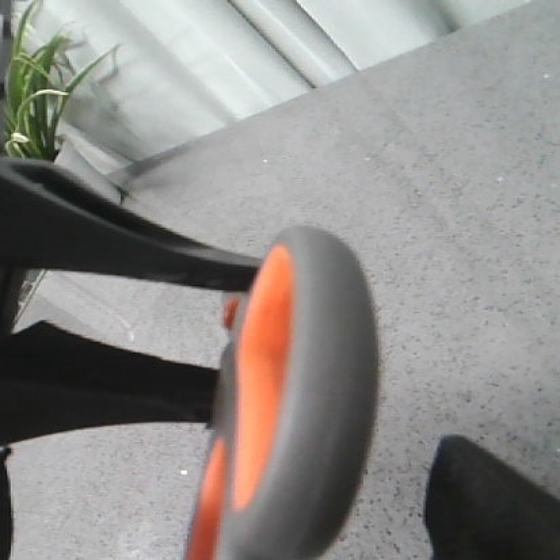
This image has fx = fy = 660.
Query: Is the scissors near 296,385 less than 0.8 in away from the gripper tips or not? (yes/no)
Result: No
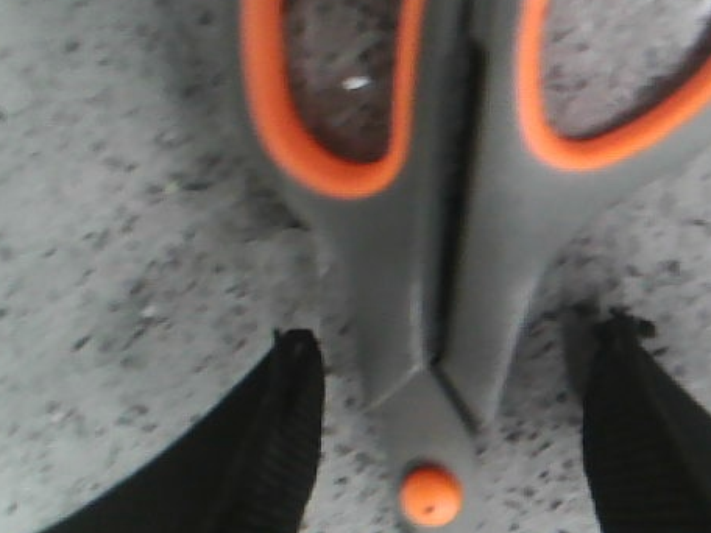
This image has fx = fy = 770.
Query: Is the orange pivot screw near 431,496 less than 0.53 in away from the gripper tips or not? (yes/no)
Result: No
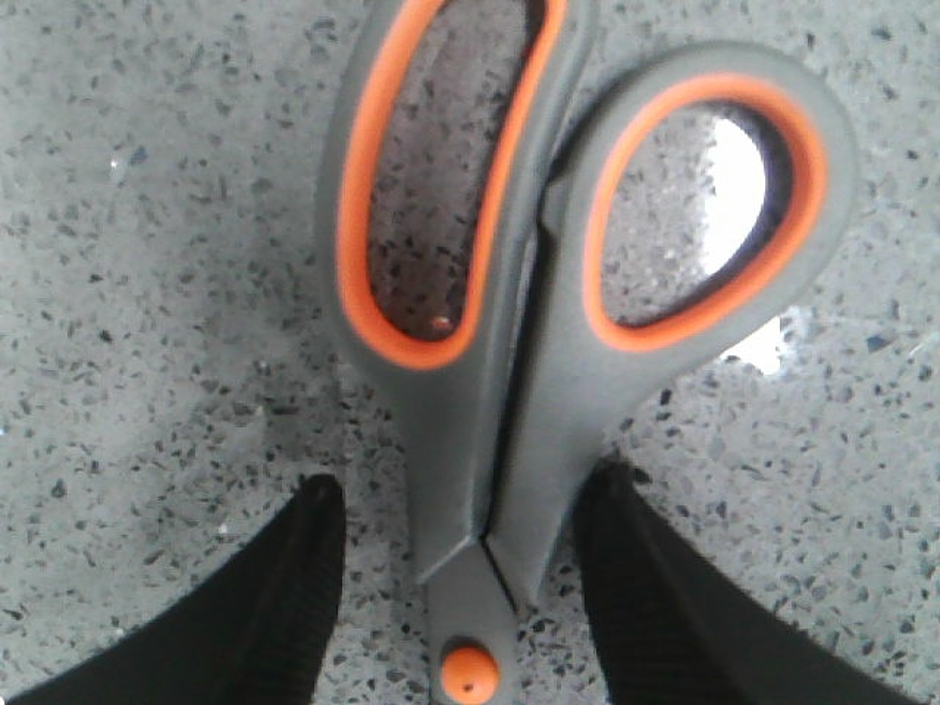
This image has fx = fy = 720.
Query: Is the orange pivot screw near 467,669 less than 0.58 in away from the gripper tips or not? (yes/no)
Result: No
